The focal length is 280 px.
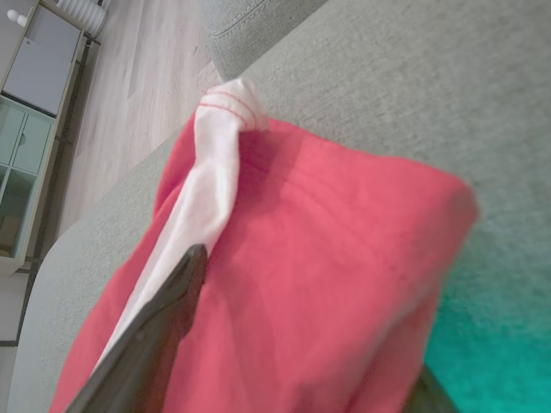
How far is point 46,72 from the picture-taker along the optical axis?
1.808 m

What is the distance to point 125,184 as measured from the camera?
24.6 cm

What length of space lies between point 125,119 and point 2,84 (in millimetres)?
1227

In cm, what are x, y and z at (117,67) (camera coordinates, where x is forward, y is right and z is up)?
(184.1, -103.1, 90.5)

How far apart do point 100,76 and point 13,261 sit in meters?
1.460

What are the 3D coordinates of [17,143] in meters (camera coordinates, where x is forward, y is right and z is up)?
(1.578, -1.521, 0.380)

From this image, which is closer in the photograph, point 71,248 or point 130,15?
point 71,248

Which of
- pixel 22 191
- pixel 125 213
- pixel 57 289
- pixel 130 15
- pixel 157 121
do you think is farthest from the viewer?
pixel 130 15

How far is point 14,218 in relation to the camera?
160.0 cm

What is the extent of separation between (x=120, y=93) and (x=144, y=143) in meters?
0.669

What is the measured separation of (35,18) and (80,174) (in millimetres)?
1125

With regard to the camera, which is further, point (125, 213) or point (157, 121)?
point (157, 121)

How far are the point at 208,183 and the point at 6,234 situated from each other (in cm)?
212.5

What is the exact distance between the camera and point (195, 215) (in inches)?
4.64

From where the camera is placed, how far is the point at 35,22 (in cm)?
185.8

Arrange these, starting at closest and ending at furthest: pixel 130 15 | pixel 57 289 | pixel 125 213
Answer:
pixel 125 213, pixel 57 289, pixel 130 15

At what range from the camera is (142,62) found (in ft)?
4.986

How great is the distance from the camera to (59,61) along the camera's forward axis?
6.265 ft

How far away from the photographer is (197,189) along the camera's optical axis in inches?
4.75

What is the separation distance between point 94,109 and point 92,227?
217.8 centimetres

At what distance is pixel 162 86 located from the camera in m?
1.253

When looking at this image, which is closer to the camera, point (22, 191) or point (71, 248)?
point (71, 248)

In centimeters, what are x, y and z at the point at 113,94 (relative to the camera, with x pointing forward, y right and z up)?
(175.2, -100.7, 70.0)
